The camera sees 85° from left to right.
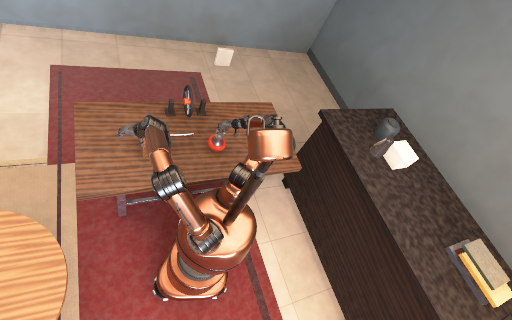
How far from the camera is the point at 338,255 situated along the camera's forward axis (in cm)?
233.8

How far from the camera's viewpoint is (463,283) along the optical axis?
1.768 m

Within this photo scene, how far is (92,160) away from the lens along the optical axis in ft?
5.382

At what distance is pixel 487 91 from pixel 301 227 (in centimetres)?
216.7

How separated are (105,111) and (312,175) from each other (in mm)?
1736

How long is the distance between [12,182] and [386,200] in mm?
2812

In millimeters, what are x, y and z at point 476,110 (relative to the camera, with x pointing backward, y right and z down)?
(-2687, 2130, -478)

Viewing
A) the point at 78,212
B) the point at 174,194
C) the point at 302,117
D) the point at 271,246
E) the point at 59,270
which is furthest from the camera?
the point at 302,117

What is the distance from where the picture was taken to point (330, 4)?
4.159 m

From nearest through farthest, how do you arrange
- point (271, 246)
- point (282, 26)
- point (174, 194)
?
point (174, 194)
point (271, 246)
point (282, 26)

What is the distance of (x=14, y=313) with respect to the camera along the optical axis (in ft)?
4.681

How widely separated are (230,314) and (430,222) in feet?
5.360

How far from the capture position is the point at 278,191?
117.84 inches

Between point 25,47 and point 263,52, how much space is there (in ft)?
9.814

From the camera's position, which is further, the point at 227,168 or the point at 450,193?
the point at 450,193

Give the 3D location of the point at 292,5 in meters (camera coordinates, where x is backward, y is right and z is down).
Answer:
(-3.966, 0.520, -2.203)

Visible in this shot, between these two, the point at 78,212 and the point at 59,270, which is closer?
the point at 59,270

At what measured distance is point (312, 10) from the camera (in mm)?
4145

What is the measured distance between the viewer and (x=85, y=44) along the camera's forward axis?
10.624 feet

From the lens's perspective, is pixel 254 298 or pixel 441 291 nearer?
pixel 441 291

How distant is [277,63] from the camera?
4.369 metres

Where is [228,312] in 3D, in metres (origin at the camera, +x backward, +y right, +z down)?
(-2.159, -0.213, 1.184)

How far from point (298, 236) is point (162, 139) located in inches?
82.65
